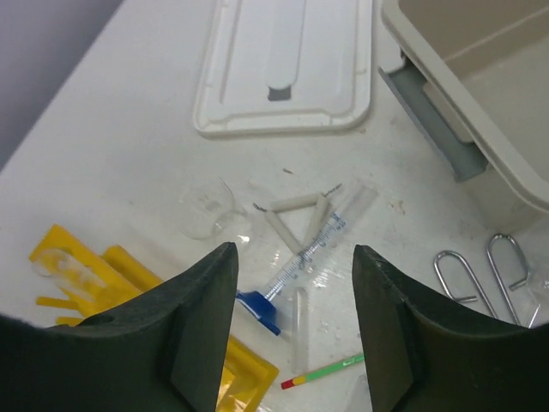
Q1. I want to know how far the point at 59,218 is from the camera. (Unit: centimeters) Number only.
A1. 48.3

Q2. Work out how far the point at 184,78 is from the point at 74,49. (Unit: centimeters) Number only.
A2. 24.5

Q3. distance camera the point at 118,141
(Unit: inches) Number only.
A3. 19.7

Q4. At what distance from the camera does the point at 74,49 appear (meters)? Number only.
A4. 0.621

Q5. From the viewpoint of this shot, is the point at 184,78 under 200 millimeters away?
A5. no

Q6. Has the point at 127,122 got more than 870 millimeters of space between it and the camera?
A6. no

